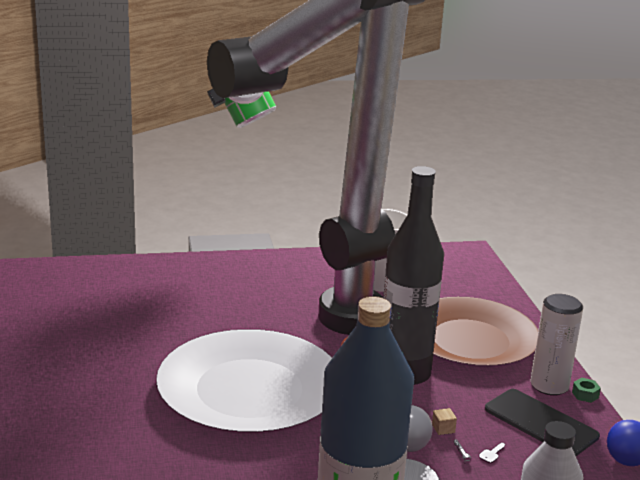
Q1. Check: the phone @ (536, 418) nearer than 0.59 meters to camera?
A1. nope

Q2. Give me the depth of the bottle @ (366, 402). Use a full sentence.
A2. The distance between the lens and the bottle @ (366, 402) is 0.97 meters.

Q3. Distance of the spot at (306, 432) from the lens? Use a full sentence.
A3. The camera sees the spot at (306, 432) at a depth of 1.31 meters.

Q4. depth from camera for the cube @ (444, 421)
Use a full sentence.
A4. From the lens, the cube @ (444, 421) is about 1.31 meters away.

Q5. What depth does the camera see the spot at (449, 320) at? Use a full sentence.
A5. The estimated depth of the spot at (449, 320) from the camera is 1.58 meters.

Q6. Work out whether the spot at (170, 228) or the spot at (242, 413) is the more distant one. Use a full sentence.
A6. In terms of distance to the camera, between the spot at (170, 228) and the spot at (242, 413) the larger belongs to the spot at (170, 228).

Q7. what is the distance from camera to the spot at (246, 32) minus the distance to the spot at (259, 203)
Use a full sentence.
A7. Depth-wise, the spot at (246, 32) exceeds the spot at (259, 203) by 1.03 meters.

